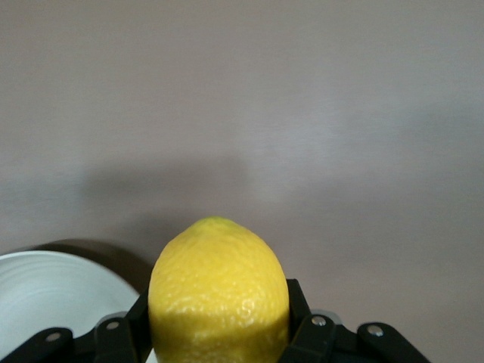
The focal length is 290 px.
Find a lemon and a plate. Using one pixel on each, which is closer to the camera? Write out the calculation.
Lemon: at (219, 298), depth ~ 11.2 cm
Plate: at (51, 289), depth ~ 25.0 cm
Comparison: 11.2 < 25.0
Answer: lemon
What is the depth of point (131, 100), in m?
0.25
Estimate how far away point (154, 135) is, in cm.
24.9
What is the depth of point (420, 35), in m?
0.25
